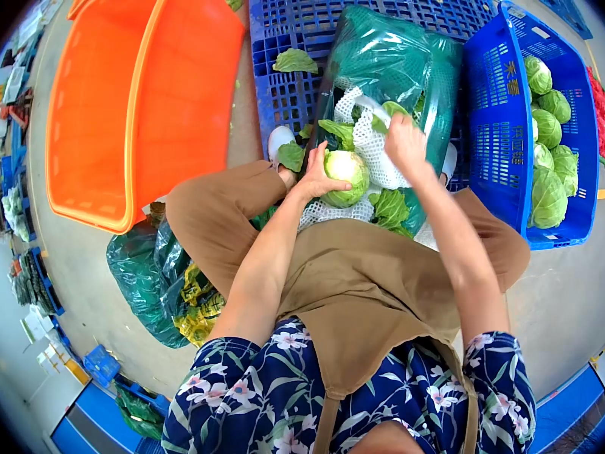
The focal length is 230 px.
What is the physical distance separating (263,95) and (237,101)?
0.780 feet

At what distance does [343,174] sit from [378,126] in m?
0.150

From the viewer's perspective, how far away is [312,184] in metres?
0.474

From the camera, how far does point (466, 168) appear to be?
68.8cm

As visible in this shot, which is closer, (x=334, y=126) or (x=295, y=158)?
(x=334, y=126)

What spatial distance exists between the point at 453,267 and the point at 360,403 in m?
0.249

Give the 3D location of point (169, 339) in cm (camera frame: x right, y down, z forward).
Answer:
(-48.8, 40.4, 67.5)

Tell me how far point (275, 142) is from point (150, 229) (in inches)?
19.03

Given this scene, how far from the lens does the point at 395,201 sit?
59.6 cm

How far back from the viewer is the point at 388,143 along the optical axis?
37.9 cm

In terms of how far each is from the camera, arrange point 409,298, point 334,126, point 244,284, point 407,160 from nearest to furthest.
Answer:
1. point 244,284
2. point 407,160
3. point 409,298
4. point 334,126

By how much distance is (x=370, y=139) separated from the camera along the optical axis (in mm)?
502

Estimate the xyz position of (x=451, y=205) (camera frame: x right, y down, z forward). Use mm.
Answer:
(229, -34, 306)

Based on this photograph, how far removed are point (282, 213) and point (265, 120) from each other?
45.8 centimetres

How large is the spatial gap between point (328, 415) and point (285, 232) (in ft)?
0.998

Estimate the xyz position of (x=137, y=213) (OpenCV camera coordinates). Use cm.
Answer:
(-34.4, -3.0, 39.5)

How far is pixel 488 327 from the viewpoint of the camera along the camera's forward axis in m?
0.202

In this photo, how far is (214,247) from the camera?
383 millimetres

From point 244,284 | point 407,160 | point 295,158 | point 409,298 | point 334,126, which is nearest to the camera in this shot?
point 244,284

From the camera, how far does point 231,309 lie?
27.3 centimetres

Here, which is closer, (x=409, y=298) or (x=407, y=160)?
(x=407, y=160)

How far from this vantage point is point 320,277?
0.434 meters
